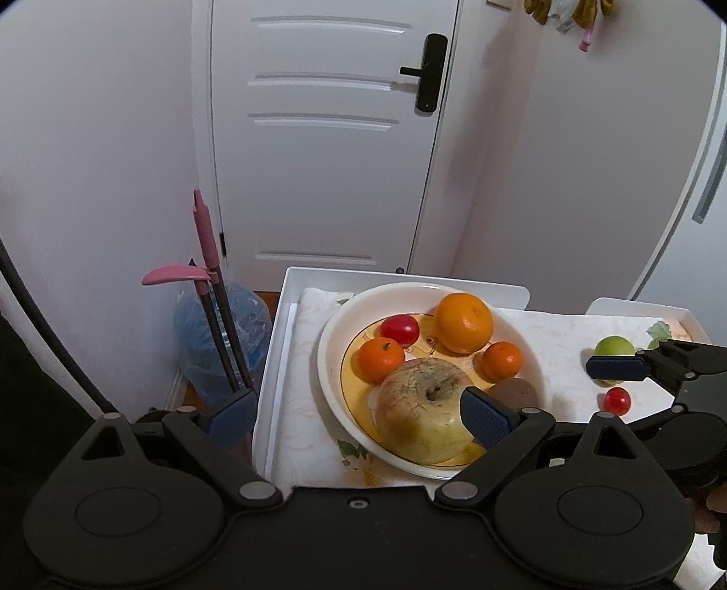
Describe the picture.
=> A dark gripper hangs over a white bowl of fruit on a pale patterned surface, with a white door behind and more round items to the right.
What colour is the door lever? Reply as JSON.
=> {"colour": "black"}
Which lies at the greater depth: the white panelled door at pixel (x=327, y=135) or the pale floral cloth at pixel (x=313, y=410)?
=> white panelled door
Identify whichever of the point at (x=262, y=237) and the point at (x=596, y=440) lies farther from the camera.
=> point at (x=262, y=237)
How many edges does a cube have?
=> A cube has 12 edges.
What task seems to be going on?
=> The robot seems to be picking up or placing fruit at the bowl.
How far is the black lever handle at pixel (x=426, y=73) from the white panelled door at pixel (x=327, y=135) (inches)?
=> 15.0
